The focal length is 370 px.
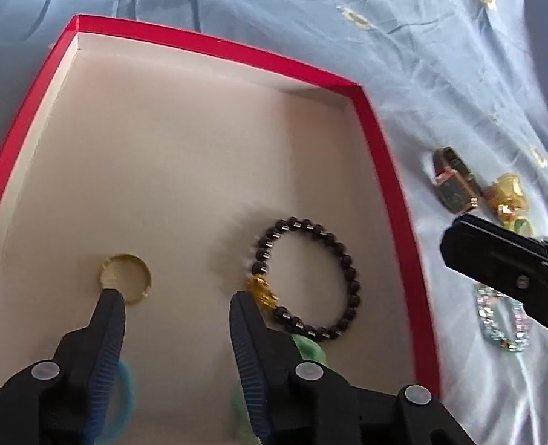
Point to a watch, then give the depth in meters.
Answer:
[455, 179], 0.272 meters

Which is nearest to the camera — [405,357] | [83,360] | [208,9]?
[83,360]

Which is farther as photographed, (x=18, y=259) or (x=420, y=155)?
(x=420, y=155)

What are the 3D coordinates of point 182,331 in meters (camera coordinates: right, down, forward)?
(-0.037, 0.047, 0.151)

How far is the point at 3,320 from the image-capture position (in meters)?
0.12

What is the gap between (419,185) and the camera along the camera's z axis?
276 mm

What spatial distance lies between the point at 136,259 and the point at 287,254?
77 mm

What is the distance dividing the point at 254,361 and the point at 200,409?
0.224 ft

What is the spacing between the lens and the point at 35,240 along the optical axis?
13.9 centimetres

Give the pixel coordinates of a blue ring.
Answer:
[121, 405]

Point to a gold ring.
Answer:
(124,276)

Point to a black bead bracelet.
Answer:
[315, 278]

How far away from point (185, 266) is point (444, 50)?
0.48m

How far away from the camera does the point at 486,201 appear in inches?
12.17

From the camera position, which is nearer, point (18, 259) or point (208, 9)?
point (18, 259)

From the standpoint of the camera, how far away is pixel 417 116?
31.6cm

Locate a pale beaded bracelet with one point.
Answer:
(502, 323)

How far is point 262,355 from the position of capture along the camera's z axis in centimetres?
9.0

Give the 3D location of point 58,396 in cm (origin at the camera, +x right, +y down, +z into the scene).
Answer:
(-4.3, 3.9, 6.4)

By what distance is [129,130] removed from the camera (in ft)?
0.62

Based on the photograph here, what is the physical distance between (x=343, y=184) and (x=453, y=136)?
17.2cm

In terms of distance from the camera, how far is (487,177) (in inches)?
12.81
